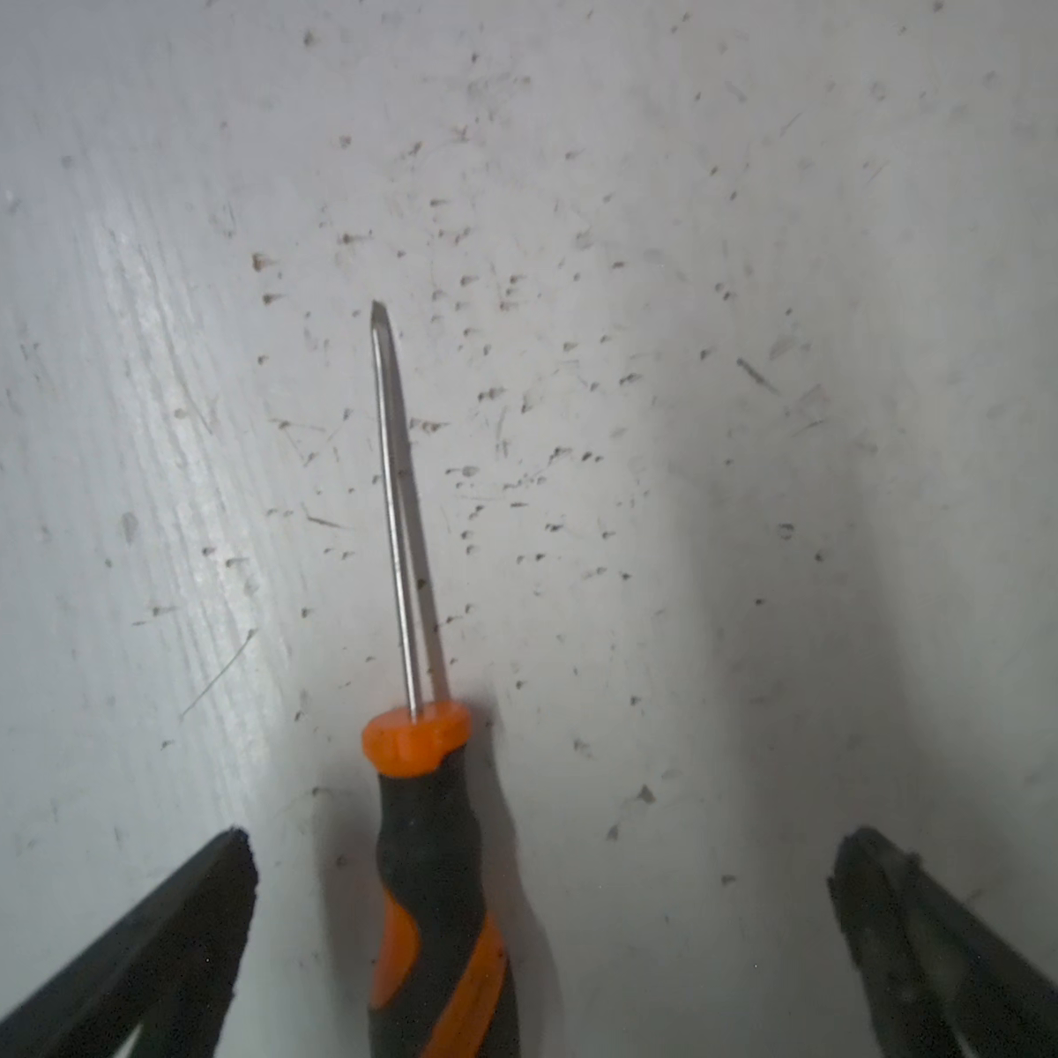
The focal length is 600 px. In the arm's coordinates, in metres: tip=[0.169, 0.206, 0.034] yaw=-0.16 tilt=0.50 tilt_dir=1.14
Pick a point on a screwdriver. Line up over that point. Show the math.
Screwdriver: at (443, 994)
Going straight down, the gripper lands at: (523, 785)
Offset right in the image ≈ -0.015 m
Offset up in the image ≈ -0.024 m
Image right, in the arm's axes = (cos(yaw), sin(yaw)) = (cos(-0.16), sin(-0.16)) = (0.987, -0.159)
Image up, in the arm's axes = (-sin(yaw), cos(yaw)) = (0.159, 0.987)
Move = offset right × image right + offset up × image up = -0.015 × (0.987, -0.159) + (-0.024) × (0.159, 0.987) = (-0.019, -0.021) m
Target = tip + move = (0.169, 0.206) + (-0.019, -0.021) = (0.150, 0.185) m
Length of the move = √((-0.019)² + (-0.021)²) = 0.028 m
Lined up to begin with (within 0.02 m)? 0.028 ≥ 0.02, so no
